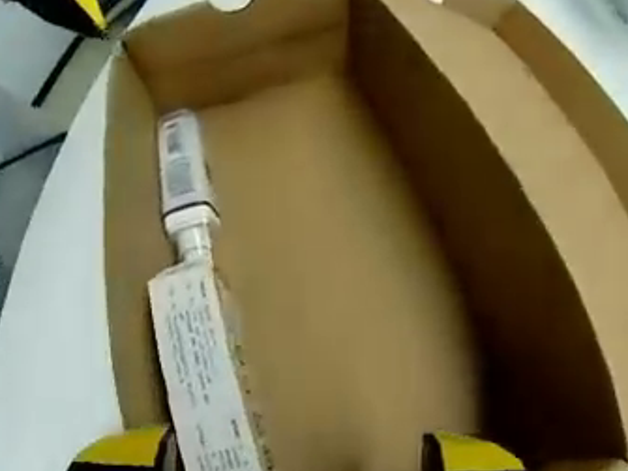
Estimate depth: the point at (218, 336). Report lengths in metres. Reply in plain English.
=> The camera is separated from the point at (218, 336) by 0.138 m.
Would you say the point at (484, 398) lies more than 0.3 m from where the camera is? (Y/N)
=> N
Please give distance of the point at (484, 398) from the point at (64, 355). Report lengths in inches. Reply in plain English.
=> The 3D distance between the point at (484, 398) and the point at (64, 355) comes to 9.5 in.
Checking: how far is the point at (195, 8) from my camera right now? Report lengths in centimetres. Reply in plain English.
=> The z-distance from the camera to the point at (195, 8) is 20.3 cm.
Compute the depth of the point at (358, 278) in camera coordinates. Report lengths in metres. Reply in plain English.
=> Looking through the camera, the point at (358, 278) is about 0.211 m away.
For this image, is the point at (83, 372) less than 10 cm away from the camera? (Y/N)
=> N
